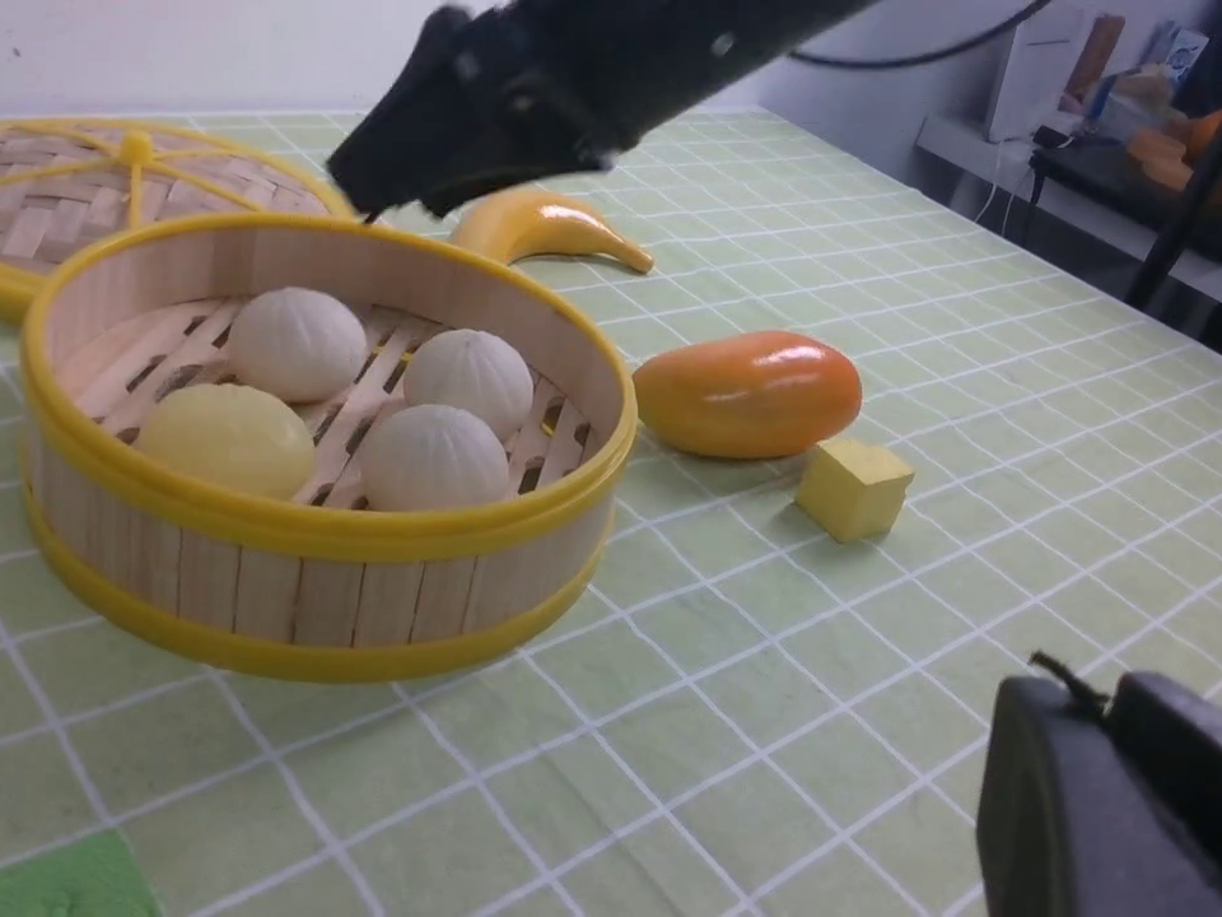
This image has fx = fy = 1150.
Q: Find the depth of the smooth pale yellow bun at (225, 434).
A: 37.6 cm
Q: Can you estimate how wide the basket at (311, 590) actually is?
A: 20.4 cm
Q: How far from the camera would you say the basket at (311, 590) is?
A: 35.8 cm
